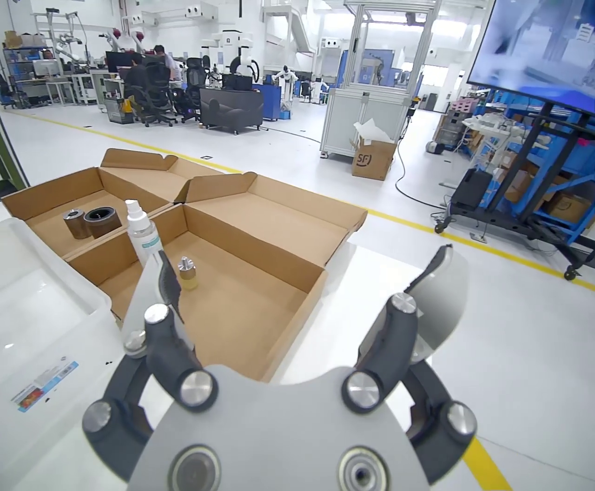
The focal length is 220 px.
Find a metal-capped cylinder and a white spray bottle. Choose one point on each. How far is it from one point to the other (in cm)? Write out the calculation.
Metal-capped cylinder: at (76, 225), depth ≈ 42.0 cm
White spray bottle: at (142, 233), depth ≈ 33.0 cm
Gap in the image plane ≈ 19.8 cm
Depth gap = 42.0 − 33.0 = 9.0 cm
Distance = √(gap in the image plane² + depth gap²) = √(19.8² + 9.0²) = 21.7 cm
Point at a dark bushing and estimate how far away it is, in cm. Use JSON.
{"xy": [103, 223], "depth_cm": 38.6}
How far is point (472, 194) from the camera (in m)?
1.619
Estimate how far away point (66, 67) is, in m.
4.104
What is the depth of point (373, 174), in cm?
241.7
